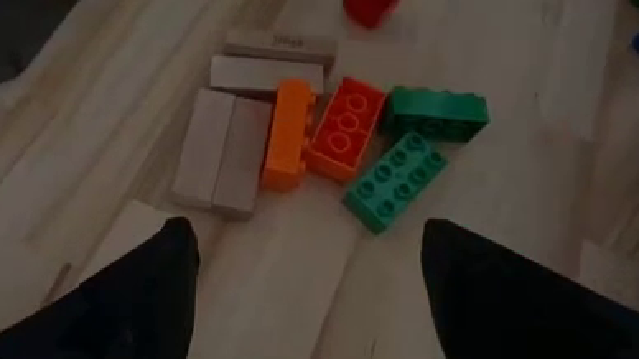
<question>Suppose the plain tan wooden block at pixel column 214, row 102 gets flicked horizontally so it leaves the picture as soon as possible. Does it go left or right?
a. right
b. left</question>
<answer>b. left</answer>
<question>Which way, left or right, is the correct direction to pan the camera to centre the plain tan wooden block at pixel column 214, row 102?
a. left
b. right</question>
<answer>a. left</answer>
